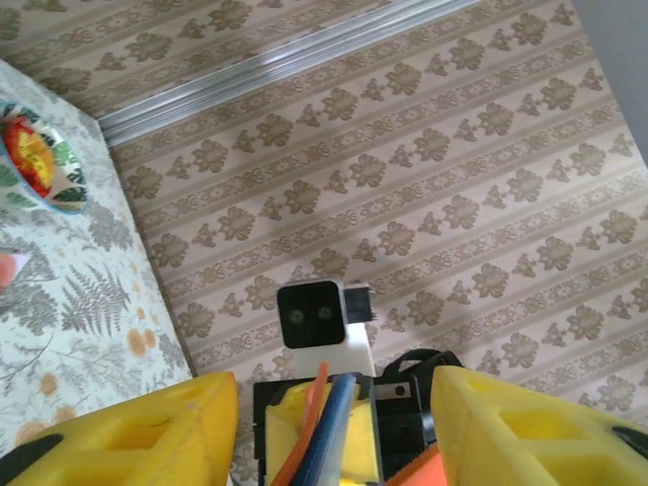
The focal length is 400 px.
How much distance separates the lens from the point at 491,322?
0.736 metres

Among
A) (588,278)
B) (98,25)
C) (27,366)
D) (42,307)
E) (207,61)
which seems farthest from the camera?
(588,278)

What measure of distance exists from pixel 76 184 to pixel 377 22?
0.599 meters

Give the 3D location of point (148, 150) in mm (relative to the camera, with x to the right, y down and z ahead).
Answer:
(-348, -181, 761)

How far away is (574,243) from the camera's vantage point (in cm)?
74.7

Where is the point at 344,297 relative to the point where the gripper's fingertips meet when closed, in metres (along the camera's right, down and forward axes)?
(0.009, 0.000, 0.158)

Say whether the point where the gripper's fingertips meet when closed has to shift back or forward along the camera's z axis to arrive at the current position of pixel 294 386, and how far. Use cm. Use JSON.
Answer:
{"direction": "forward", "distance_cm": 13.0}

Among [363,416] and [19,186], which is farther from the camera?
[19,186]

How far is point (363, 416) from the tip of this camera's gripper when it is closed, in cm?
9.3

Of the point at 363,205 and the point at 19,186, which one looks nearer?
the point at 19,186

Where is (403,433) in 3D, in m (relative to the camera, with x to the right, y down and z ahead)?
(0.044, 0.109, 0.226)

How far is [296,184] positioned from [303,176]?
2.1cm

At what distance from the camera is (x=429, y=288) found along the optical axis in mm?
740

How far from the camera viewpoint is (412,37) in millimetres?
773

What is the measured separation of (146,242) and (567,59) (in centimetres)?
89.6

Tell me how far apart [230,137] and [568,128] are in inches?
25.91

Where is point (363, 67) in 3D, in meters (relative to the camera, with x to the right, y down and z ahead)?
(0.071, -0.345, 0.769)

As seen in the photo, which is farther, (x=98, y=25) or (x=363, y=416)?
(x=98, y=25)

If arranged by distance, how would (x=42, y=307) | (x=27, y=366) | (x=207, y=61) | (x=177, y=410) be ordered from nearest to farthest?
(x=177, y=410)
(x=27, y=366)
(x=42, y=307)
(x=207, y=61)

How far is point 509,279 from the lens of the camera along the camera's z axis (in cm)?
74.2

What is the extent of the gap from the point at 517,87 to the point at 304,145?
43.4 centimetres

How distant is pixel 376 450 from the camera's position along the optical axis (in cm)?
17.2

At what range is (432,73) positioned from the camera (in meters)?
0.769

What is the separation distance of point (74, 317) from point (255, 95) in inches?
20.27

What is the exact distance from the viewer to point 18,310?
368mm

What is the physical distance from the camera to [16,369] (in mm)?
342

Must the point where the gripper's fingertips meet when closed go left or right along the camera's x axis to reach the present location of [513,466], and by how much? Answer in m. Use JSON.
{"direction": "right", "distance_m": 0.024}
